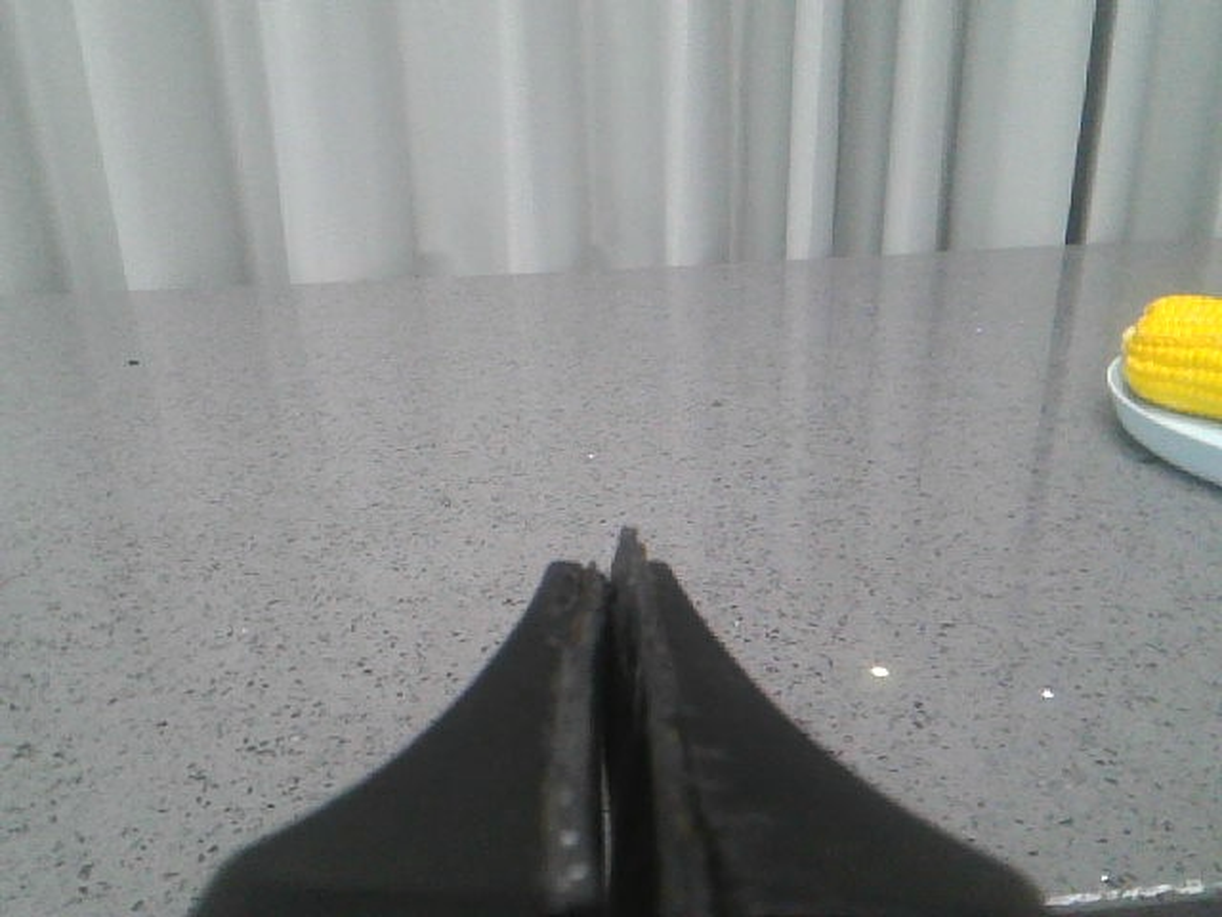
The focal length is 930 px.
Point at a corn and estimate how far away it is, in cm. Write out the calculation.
Pixel: (1173, 344)
Opposite edges: (1172, 297), (1172, 409)
Span in pixels = 409 - 297 = 112 px
Actual span ≈ 5.0 cm
Depth = focal length * actual span / span in pixels = 930 * 5.0 / 112 = 41.5 cm
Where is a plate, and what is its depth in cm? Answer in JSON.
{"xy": [1186, 440], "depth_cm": 36.4}
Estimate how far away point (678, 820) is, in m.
0.069
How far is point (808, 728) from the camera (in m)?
0.242
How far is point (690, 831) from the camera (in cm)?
6.6
